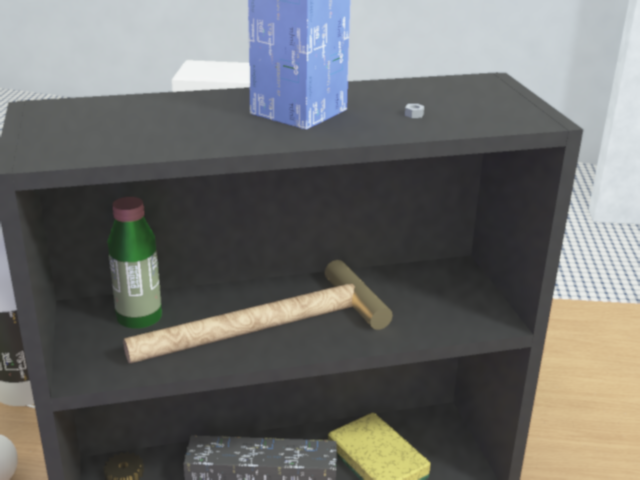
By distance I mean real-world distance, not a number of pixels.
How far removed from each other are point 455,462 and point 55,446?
0.495m

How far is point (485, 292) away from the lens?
97.9cm

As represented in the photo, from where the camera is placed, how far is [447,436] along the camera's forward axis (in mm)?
1106

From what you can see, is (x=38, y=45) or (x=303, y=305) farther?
(x=38, y=45)

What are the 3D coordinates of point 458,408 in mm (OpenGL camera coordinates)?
(187, -228, -1148)

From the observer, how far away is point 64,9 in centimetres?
423.6

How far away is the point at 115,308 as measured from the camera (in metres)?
0.911

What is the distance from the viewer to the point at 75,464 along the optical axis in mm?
982

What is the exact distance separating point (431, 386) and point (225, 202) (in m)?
0.405

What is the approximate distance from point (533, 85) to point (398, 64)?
24.00 inches

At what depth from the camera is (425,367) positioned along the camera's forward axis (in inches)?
44.25

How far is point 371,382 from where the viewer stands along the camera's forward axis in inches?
43.87

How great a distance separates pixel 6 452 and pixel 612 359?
0.864 meters

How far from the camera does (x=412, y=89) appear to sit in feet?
2.914

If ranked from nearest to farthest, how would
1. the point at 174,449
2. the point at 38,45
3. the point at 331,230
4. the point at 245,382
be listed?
1. the point at 245,382
2. the point at 331,230
3. the point at 174,449
4. the point at 38,45

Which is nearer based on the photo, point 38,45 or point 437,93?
point 437,93

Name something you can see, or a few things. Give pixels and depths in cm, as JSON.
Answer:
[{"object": "sponge", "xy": [378, 451], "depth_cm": 104.4}, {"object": "hammer", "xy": [266, 316], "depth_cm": 89.2}]

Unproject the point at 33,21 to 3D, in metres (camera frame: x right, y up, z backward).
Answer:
(-1.459, 1.112, -4.319)
